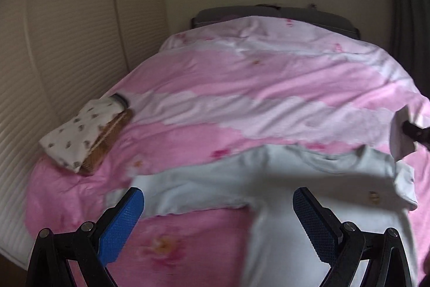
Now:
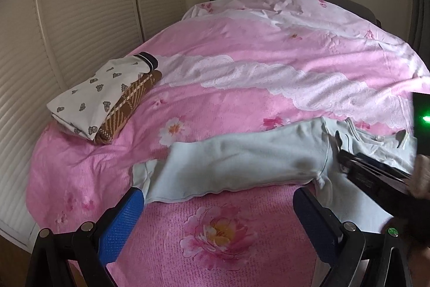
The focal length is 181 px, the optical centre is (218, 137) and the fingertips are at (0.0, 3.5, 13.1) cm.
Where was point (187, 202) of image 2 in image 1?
[142, 222]
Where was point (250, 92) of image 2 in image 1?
[202, 127]
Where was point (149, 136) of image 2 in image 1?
[120, 169]
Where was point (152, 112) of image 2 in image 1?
[124, 148]
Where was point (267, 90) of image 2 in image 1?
[218, 124]
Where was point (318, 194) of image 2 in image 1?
[251, 216]
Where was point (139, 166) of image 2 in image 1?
[110, 194]
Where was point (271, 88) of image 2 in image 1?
[223, 121]
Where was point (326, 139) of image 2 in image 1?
[267, 166]
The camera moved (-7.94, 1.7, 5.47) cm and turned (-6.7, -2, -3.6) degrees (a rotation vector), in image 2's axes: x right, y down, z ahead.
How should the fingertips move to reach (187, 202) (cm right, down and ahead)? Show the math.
Same point in image 1: (142, 222)
Lens distortion: too large to triangulate
Depth ≈ 20.4 cm
Right of the camera ≈ -3.6 cm
Down from the camera ≈ 7.8 cm
Offset = (right, down, depth) - fingertips = (-3.6, 7.8, 20.4) - (0.0, 3.5, 13.1) = (-3.6, 4.3, 7.3) cm
Between the fingers? no
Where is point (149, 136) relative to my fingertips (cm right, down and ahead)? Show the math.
Same point in image 1: (120, 169)
Lens distortion: too large to triangulate
Depth ≈ 30.8 cm
Right of the camera ≈ -12.3 cm
Down from the camera ≈ -0.1 cm
Offset = (right, down, depth) - fingertips = (-12.3, -0.1, 30.8) - (0.0, 3.5, 13.1) = (-12.3, -3.6, 17.7) cm
Between the fingers? no
